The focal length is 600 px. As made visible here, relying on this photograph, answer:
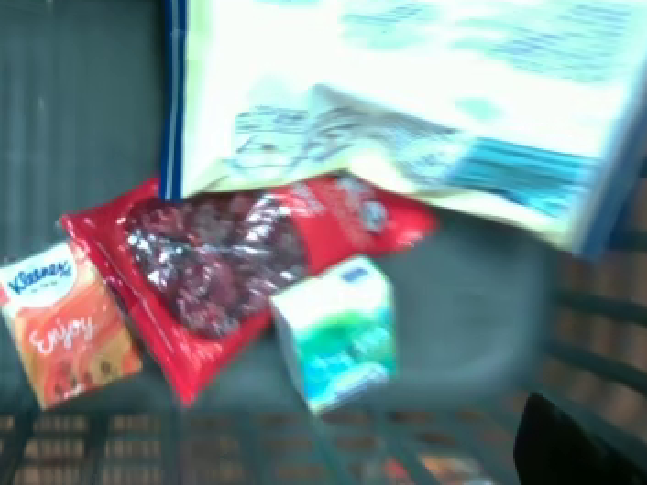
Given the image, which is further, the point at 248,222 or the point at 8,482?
the point at 248,222

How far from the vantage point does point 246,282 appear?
287mm

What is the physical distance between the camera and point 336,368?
0.30 metres

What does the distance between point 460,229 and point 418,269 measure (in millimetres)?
33

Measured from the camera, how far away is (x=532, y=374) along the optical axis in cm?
35.8

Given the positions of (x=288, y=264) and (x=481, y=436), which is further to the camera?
(x=481, y=436)

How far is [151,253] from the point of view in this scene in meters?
0.28

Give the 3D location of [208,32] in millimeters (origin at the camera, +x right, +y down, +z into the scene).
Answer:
(-46, -85, 232)

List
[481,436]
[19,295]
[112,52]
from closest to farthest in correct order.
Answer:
1. [19,295]
2. [112,52]
3. [481,436]

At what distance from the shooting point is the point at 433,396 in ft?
1.15

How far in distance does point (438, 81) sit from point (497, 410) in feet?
0.61

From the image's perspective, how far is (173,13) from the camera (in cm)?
22.9

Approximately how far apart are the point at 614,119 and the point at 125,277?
231 millimetres

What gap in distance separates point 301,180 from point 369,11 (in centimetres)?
8.6

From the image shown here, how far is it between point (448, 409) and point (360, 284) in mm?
103

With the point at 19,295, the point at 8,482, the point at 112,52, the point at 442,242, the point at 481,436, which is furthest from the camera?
the point at 442,242

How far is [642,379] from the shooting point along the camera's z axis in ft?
1.00

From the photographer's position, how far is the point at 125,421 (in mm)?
289

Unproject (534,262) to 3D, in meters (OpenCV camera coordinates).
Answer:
(0.117, 0.011, 0.363)

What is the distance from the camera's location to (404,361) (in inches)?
13.85

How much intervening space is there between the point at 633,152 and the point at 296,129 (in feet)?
0.50

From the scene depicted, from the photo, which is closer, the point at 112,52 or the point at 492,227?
the point at 112,52

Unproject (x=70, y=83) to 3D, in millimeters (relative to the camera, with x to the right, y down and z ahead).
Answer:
(-131, -83, 289)
